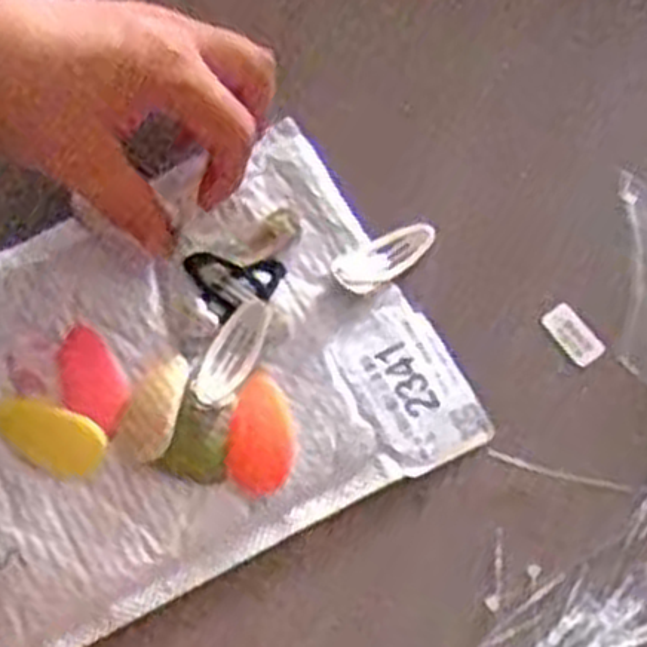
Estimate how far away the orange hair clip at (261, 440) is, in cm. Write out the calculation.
Edges: (267, 373), (253, 496)
True size ≈ 4.6 cm
Size in the image = √((267 - 253)² + (496 - 373)²) = 124 px
Focal length ≈ 1180 px
Distance = focal length × true size / size in the image = 1180 × 4.6 / 124 = 43.8 cm
